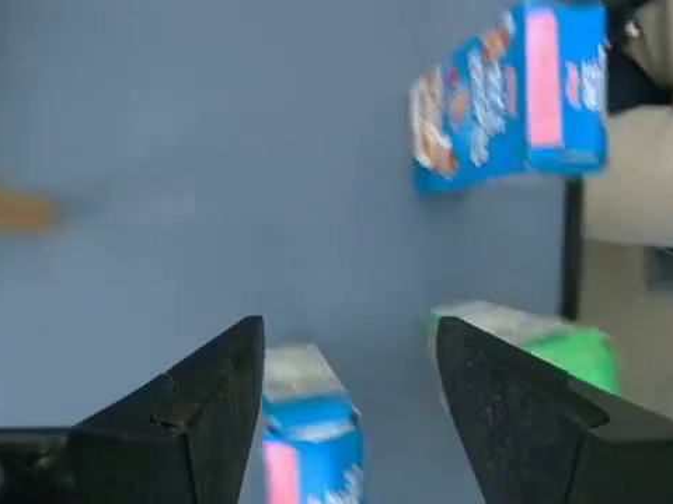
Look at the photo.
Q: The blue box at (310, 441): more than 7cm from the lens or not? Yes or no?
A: yes
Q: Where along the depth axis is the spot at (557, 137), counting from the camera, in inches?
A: Around 7.4in.
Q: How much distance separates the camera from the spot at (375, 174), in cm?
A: 30.5cm from the camera.
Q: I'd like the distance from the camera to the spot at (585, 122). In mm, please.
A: Roughly 190mm.
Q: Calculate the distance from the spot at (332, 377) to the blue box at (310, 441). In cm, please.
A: Looks like 5.4cm.
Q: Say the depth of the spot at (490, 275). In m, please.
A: The camera is 0.327m from the spot at (490, 275).
